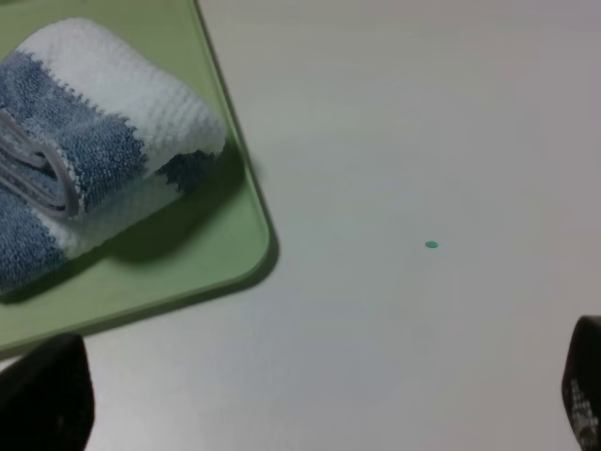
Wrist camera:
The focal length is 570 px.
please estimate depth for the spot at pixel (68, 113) 39.8 centimetres or so.
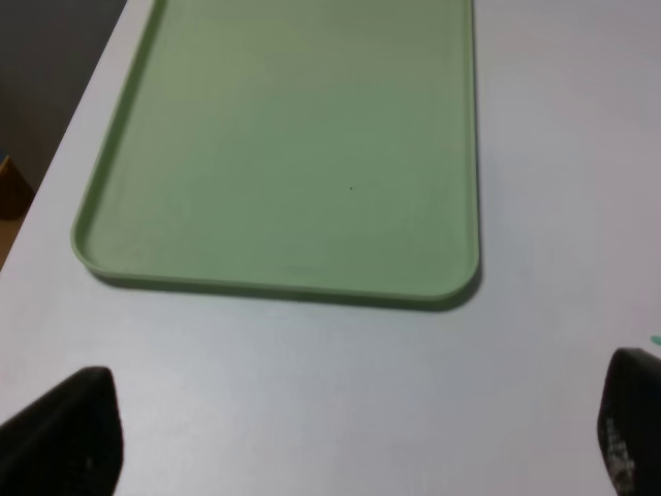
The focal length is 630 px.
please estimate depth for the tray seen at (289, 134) 46.6 centimetres or so.
